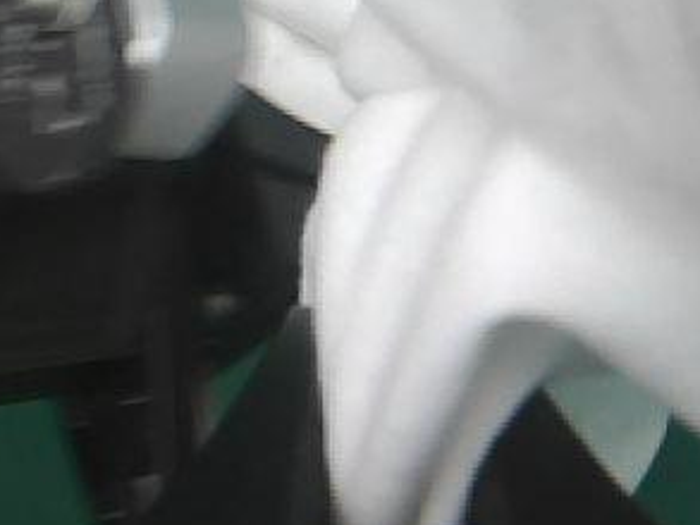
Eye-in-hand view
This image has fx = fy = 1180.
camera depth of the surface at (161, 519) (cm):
8.3
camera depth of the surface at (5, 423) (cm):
44.4
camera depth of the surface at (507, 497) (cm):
8.7
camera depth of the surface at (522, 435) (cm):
9.5
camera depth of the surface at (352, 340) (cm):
9.2
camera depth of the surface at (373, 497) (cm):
8.7
